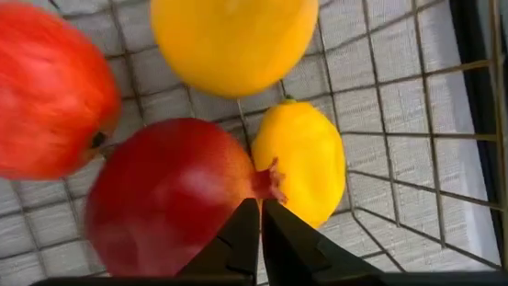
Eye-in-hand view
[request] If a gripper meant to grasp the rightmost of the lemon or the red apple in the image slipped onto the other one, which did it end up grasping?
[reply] the red apple
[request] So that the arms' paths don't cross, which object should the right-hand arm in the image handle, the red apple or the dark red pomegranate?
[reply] the dark red pomegranate
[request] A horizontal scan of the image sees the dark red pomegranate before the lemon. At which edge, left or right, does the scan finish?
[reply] right
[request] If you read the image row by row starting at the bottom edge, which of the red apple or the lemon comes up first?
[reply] the lemon
